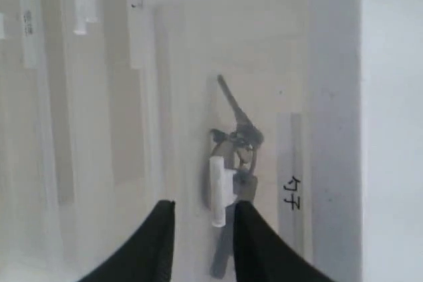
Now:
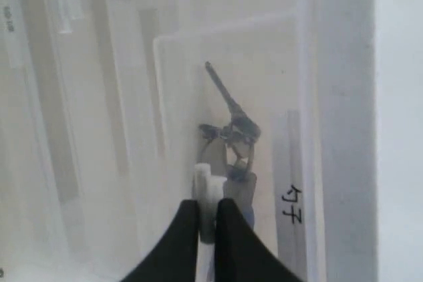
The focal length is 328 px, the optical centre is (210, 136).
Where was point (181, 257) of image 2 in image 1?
on the gripper
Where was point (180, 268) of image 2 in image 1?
on the gripper
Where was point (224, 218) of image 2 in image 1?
on the gripper
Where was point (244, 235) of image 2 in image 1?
on the gripper
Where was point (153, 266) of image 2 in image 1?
on the gripper
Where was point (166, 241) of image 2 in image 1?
on the gripper
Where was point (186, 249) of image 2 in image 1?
on the gripper
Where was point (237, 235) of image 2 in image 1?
on the gripper
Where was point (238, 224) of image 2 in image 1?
on the gripper
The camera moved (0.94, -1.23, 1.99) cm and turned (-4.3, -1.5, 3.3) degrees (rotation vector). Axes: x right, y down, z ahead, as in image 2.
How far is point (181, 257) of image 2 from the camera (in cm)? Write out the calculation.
Same point in image 1: it moves with the camera, so can't triangulate
Depth ≈ 7.9 cm
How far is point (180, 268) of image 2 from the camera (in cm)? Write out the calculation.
Same point in image 1: it moves with the camera, so can't triangulate
Depth ≈ 7.4 cm
